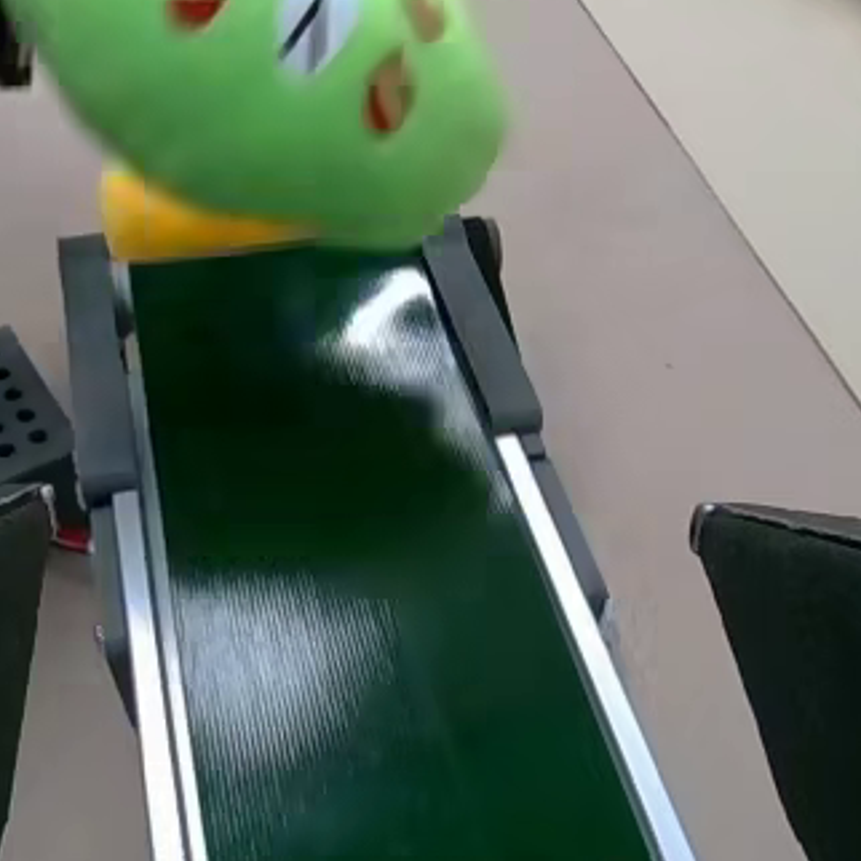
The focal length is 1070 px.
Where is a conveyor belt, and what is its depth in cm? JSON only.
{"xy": [402, 758], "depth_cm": 19.6}
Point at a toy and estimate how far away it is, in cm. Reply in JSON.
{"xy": [282, 81], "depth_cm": 19.5}
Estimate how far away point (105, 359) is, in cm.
26.3
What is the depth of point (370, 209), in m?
0.215
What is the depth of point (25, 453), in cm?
28.9
